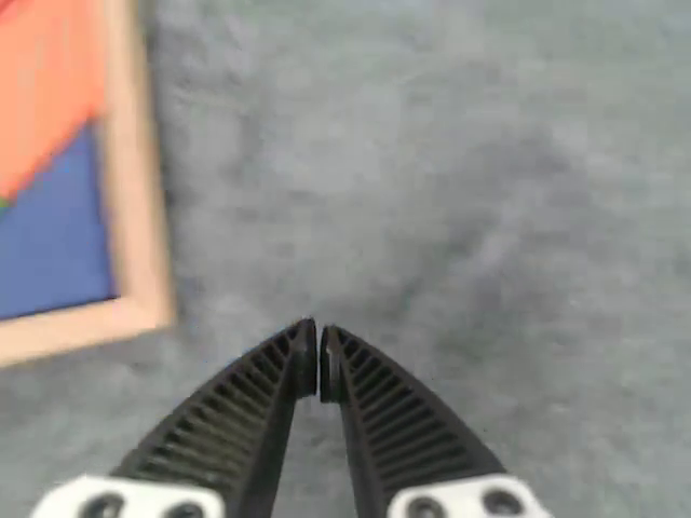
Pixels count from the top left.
The spot at pixel [454, 220] is less than 0.076 metres from camera, true?
Answer:
No.
What distance is there between the spot at pixel [675, 148] and the spot at pixel [625, 405]? Answer in meters.
Answer:
0.096
More than 0.33 metres between the camera and the spot at pixel [254, 41]?
Answer:
No.
Between the spot at pixel [163, 46] and the spot at pixel [653, 73], what's closest to the camera?
Answer:
spot at pixel [163, 46]
distance camera the spot at pixel [186, 500]
Answer in meters.
Answer:
0.071
depth of the spot at pixel [625, 405]
Answer in meters.
Answer:
0.163
